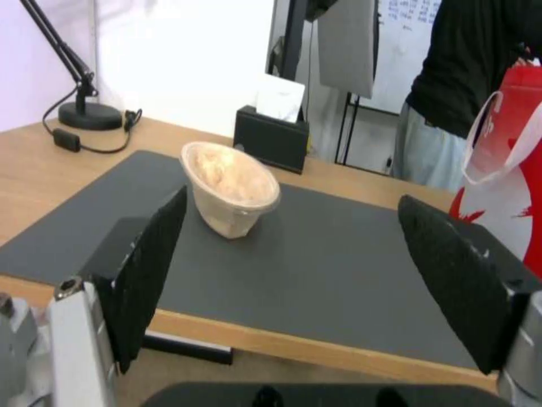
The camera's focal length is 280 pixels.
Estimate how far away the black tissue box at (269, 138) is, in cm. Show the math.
True size ≈ 19.6 cm
Edges: (235, 128), (306, 149)
Size in the image = sqrt((306 - 235)^2 + (149 - 128)^2) = 74 px
Depth = focal length * true size / size in the image = 280 * 19.6 / 74 = 74.2 cm
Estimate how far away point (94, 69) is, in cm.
86.7
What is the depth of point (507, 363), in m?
0.081
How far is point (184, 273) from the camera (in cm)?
34.6
